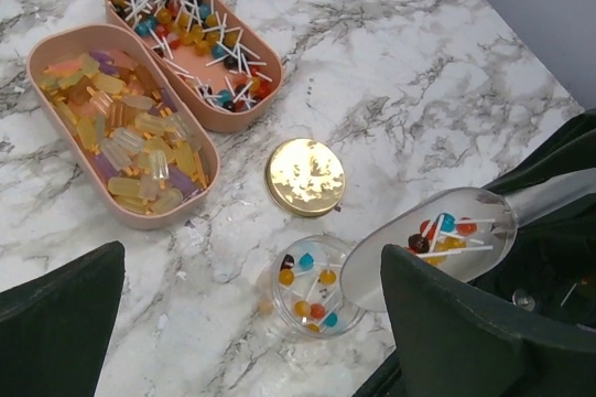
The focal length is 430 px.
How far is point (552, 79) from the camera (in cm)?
64.4
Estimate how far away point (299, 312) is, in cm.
38.4
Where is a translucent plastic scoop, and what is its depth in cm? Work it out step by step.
Pixel: (462, 229)
Opposite edges: (458, 189), (496, 264)
Apparent size = sqrt((496 - 458)**2 + (264 - 189)**2) = 84 px
True size ~ 5.3 cm
Distance from the camera = focal length * true size / apparent size = 430 * 5.3 / 84 = 27.1 cm
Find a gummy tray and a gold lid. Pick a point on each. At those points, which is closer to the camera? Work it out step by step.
Gummy tray: at (58, 47), depth ~ 37.7 cm
Gold lid: at (305, 178), depth ~ 43.6 cm
Depths: 37.7 < 43.6
Closer to the camera: gummy tray
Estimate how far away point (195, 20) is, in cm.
44.9
